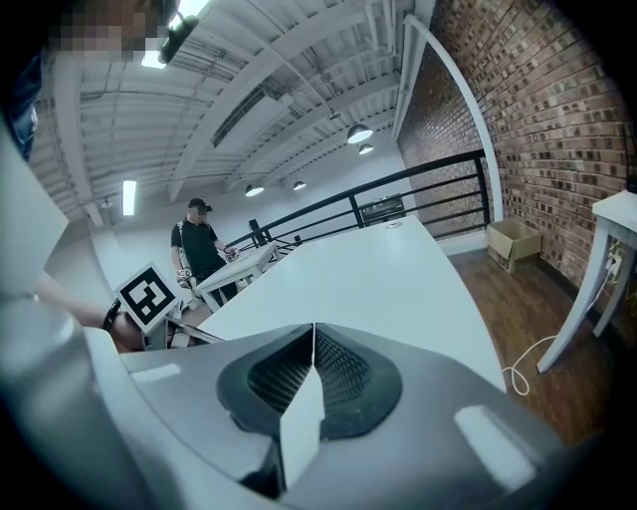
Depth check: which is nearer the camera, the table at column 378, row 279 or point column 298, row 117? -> the table at column 378, row 279
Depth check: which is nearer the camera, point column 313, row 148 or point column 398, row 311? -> point column 398, row 311
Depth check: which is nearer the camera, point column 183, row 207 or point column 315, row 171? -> point column 183, row 207
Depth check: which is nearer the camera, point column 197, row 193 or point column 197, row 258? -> point column 197, row 258
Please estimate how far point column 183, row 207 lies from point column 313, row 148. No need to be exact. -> around 4.1 m
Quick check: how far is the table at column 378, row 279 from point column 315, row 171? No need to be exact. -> around 6.1 m
